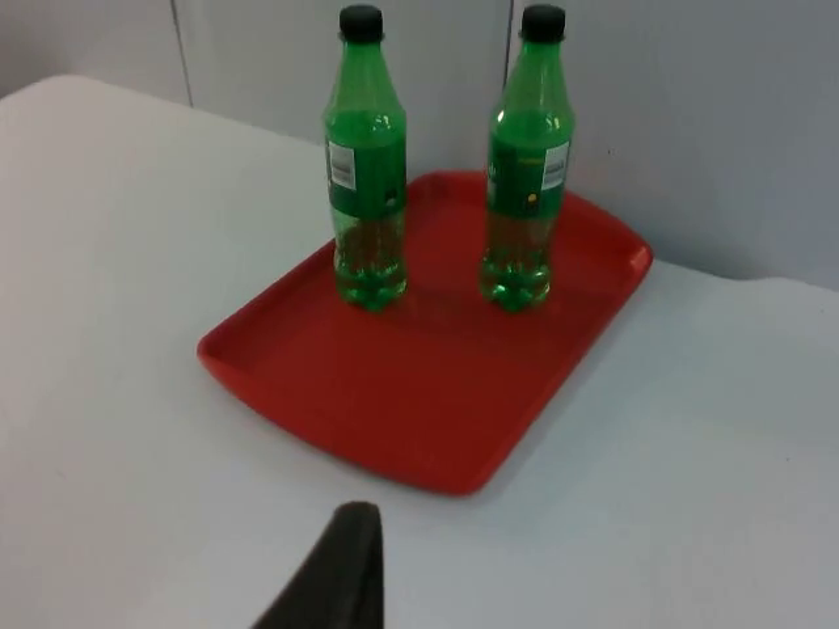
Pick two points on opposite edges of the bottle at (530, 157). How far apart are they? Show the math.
Physical size ≈ 5.8 cm
Edge pixels: (489, 151), (567, 163)
Size in the image = √((567 − 489)² + (163 − 151)²) = 79 px
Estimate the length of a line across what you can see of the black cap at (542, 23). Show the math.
Physical size ≈ 2.8 cm
Edge pixels: (522, 23), (564, 23)
Size in the image = 564 − 522 = 42 px
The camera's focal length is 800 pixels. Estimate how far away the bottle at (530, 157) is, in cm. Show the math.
Distance from the camera = focal length × physical size ÷ size in the image = 800 × 5.8 ÷ 79 = 58.7 cm
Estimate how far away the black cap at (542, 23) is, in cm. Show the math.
Distance from the camera = focal length × physical size ÷ size in the image = 800 × 2.8 ÷ 42 = 53.3 cm
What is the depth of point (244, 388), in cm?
59.6
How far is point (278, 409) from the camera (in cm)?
58.3
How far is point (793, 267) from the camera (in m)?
0.71
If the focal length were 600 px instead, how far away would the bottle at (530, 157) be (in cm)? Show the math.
Distance from the camera = focal length × physical size ÷ size in the image = 600 × 5.8 ÷ 79 = 44.1 cm
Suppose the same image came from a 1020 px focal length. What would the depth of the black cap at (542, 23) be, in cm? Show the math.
Distance from the camera = focal length × physical size ÷ size in the image = 1020 × 2.8 ÷ 42 = 68.0 cm
